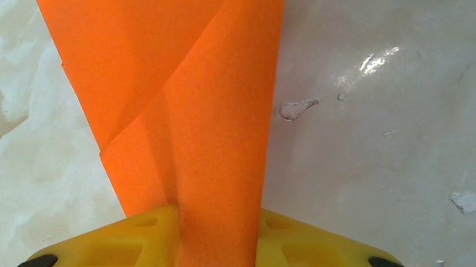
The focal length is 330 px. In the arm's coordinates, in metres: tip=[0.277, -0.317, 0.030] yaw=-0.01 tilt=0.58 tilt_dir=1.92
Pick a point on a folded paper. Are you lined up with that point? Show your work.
Folded paper: at (173, 25)
Where the gripper would land: (211, 223)
Offset right in the picture ≈ -0.016 m
Offset up in the picture ≈ 0.062 m
Picture right, in the arm's axes = (cos(yaw), sin(yaw)) = (cos(-0.01), sin(-0.01)) = (1.000, -0.010)
Picture up, in the arm's axes = (-sin(yaw), cos(yaw)) = (0.010, 1.000)
Move = offset right × picture right + offset up × picture up = -0.016 × (1.000, -0.010) + 0.062 × (0.010, 1.000) = (-0.015, 0.062) m
Target = tip + move = (0.277, -0.317) + (-0.015, 0.062) = (0.262, -0.255) m
Distance to move = √((-0.015)² + 0.062²) = 0.064 m
Lined up (within 0.02 m)? 0.064 ≥ 0.02, so no
